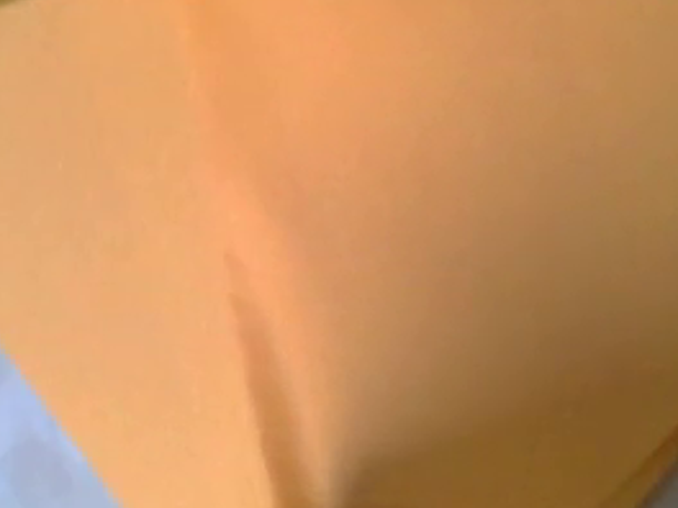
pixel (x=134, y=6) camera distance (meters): 0.100
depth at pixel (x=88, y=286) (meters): 0.116
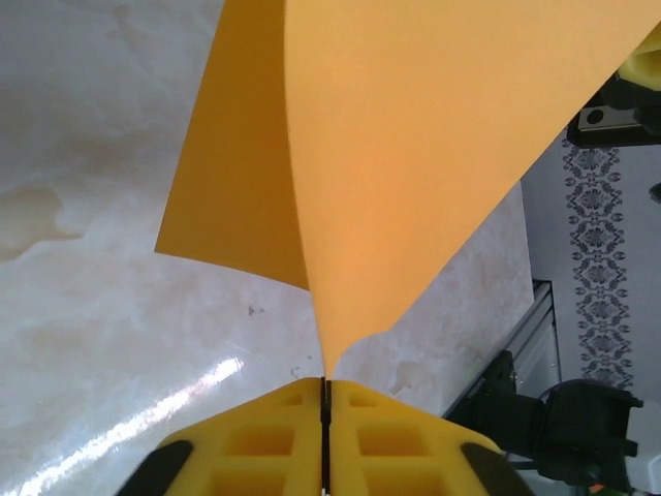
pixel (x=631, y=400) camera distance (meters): 0.366
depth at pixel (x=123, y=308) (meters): 0.196
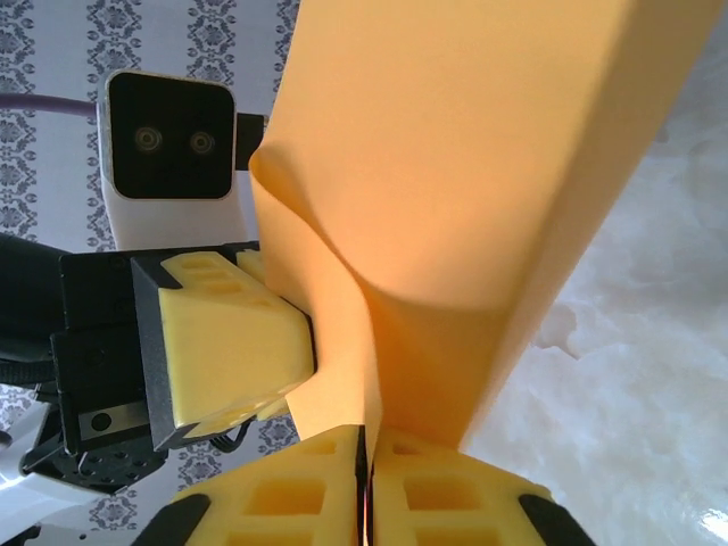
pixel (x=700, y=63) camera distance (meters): 0.175
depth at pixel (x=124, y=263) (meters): 0.152
